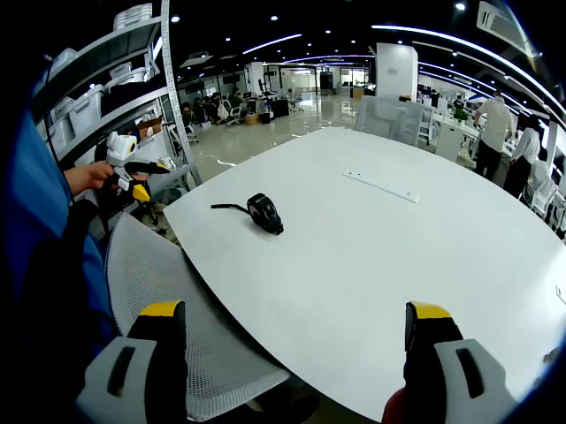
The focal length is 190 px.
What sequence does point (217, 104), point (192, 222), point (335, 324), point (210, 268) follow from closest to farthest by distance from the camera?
1. point (335, 324)
2. point (210, 268)
3. point (192, 222)
4. point (217, 104)

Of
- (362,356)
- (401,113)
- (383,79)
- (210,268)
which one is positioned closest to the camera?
(362,356)

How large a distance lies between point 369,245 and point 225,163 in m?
2.807

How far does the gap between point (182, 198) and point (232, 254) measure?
415 millimetres

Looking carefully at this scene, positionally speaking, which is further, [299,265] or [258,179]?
[258,179]

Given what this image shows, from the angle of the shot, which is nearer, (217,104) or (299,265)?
(299,265)

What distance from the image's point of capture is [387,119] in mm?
957

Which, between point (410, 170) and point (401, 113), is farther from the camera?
point (401, 113)

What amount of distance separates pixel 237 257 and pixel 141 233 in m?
0.241

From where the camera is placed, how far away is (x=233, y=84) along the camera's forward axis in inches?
203.42

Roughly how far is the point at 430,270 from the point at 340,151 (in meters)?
0.676

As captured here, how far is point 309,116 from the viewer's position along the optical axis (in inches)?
176.36

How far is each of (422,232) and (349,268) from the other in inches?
9.66

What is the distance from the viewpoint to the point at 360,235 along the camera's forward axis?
443mm

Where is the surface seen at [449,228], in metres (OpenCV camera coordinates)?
(0.478, 0.035, 0.413)

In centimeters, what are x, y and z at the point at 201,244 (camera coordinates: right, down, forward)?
(-24.6, 7.6, 47.3)

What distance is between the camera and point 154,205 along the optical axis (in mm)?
1105

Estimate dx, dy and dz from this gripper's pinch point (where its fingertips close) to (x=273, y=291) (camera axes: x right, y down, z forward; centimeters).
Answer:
(-3.8, 9.0, 23.0)

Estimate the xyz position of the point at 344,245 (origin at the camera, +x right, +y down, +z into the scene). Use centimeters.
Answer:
(12.7, 6.7, 42.7)

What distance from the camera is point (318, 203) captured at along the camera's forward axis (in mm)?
552

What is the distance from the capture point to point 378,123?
101.4 cm

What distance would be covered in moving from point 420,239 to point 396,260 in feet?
0.354

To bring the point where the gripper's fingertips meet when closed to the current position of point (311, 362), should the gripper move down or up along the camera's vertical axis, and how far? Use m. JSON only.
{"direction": "down", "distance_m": 0.181}

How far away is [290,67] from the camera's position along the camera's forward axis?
4929mm

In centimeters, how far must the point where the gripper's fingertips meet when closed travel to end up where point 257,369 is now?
21.7

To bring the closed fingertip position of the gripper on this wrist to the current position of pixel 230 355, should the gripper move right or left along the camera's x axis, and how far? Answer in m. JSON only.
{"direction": "left", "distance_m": 0.103}

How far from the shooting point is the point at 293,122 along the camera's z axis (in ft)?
13.668
